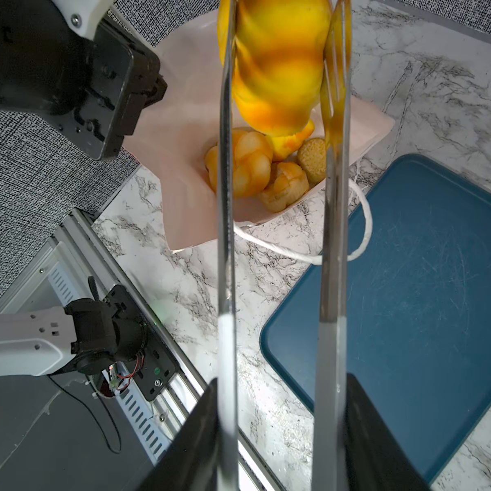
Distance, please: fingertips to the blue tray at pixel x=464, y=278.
Around 37.9 centimetres, I'd say.
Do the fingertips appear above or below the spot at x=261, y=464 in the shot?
The fingertips appear above the spot at x=261, y=464 in the shot.
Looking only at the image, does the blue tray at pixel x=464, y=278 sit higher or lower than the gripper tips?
In the image, the blue tray at pixel x=464, y=278 appears higher than the gripper tips.
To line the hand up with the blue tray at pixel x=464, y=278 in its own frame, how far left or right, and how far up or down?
You'd move 25.0 centimetres right and 12.7 centimetres down.
